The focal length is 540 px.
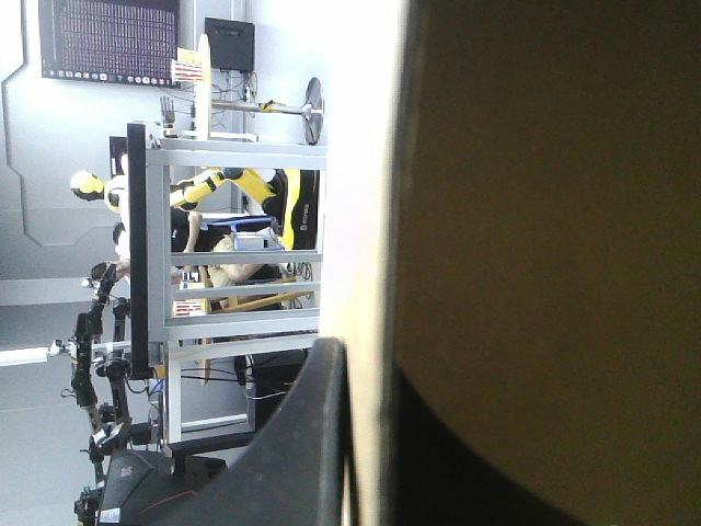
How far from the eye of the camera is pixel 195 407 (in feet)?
9.787

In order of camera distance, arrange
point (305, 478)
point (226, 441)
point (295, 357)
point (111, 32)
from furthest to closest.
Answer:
point (111, 32)
point (295, 357)
point (226, 441)
point (305, 478)

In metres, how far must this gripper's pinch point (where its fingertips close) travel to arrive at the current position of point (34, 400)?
3.902

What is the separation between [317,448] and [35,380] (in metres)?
4.072

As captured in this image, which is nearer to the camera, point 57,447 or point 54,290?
point 57,447

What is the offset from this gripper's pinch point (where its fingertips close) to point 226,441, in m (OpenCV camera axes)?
(-0.428, 0.698, 1.818)

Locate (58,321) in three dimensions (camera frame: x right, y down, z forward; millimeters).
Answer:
(-2266, 675, 4311)

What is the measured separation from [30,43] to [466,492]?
5045 millimetres

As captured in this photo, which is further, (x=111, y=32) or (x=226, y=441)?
(x=111, y=32)

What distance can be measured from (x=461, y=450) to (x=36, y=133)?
16.479 feet

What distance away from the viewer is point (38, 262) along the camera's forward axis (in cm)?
457.9

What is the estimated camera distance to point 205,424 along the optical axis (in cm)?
293.8

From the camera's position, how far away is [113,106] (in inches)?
176.98

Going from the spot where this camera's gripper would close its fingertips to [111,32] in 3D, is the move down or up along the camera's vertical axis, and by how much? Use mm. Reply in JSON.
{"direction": "up", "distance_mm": 1653}

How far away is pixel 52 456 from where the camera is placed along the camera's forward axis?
3.045 meters

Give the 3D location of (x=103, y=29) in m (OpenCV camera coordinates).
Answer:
(-1.916, -1.638, 4.323)

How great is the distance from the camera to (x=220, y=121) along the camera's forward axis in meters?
4.708

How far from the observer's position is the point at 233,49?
4457mm

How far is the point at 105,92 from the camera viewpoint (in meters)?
4.455

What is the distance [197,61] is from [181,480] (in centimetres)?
295.0

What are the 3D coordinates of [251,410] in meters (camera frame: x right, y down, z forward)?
(-0.484, 0.891, 2.776)

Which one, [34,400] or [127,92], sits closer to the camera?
[34,400]

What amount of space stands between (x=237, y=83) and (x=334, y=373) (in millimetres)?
4741

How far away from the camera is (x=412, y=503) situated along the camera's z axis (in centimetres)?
6.2

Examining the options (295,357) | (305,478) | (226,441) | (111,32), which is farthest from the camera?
(111,32)

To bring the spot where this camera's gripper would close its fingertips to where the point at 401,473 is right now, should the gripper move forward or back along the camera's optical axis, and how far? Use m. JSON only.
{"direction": "back", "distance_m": 0.051}
